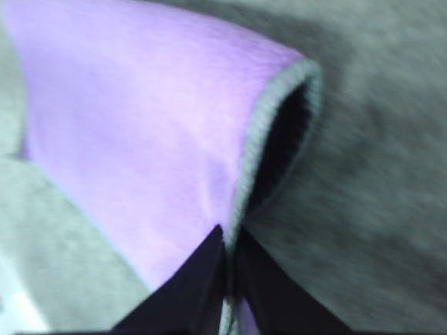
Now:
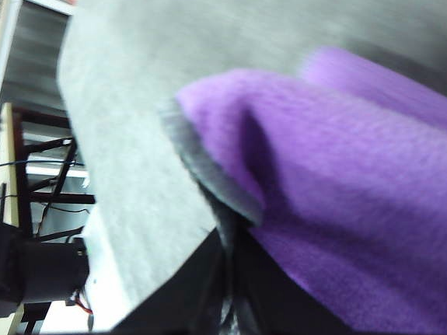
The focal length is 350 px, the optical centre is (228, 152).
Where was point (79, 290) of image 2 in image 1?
out of view
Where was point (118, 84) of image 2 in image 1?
out of view
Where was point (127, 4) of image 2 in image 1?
out of view
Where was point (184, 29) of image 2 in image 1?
out of view
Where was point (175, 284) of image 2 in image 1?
on the gripper
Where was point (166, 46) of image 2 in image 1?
out of view
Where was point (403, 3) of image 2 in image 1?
out of view
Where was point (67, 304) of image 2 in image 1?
out of view
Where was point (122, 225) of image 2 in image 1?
out of view
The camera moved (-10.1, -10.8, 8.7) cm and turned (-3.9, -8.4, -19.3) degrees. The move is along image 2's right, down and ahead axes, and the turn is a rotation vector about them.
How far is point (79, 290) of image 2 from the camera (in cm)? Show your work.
In image 1: out of view, so can't triangulate
Estimated depth ≈ 37.3 cm
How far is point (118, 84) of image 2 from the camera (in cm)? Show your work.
In image 1: out of view, so can't triangulate
Estimated depth ≈ 39.3 cm
